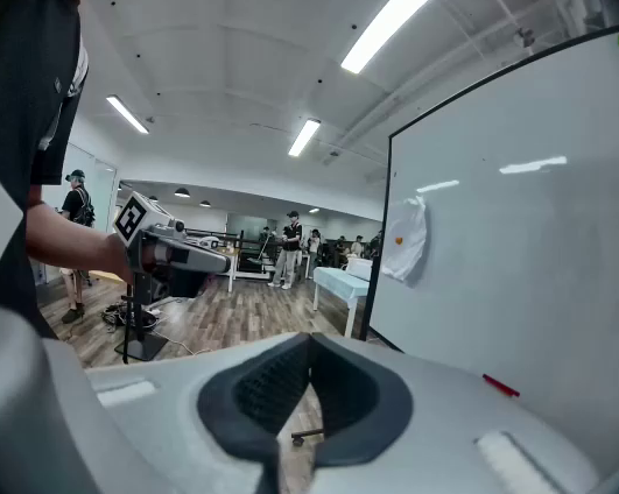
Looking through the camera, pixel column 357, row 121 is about 10.1ft away.
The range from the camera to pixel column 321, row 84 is 7.5ft.
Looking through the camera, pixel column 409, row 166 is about 1.9ft away.
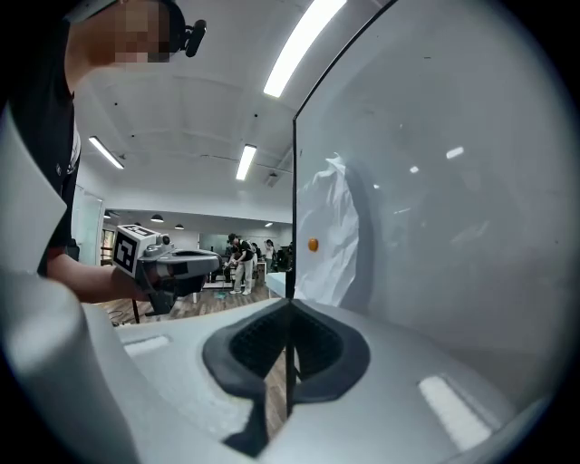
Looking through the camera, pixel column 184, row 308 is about 6.7ft away.
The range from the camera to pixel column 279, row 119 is 7.7ft.
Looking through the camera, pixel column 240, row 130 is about 8.4ft away.
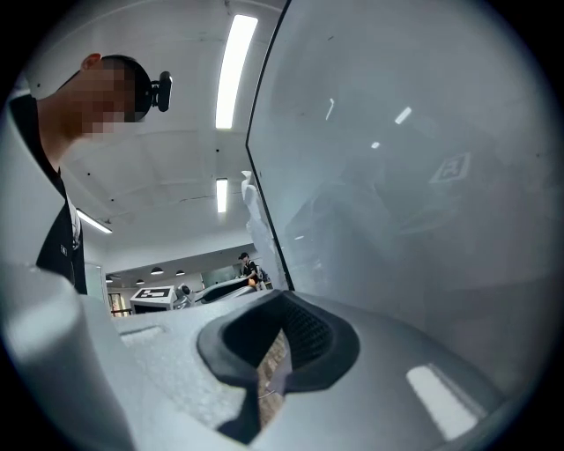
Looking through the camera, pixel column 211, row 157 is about 8.5ft away.
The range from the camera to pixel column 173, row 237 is 11.9ft.
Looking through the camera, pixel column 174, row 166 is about 7.8ft away.
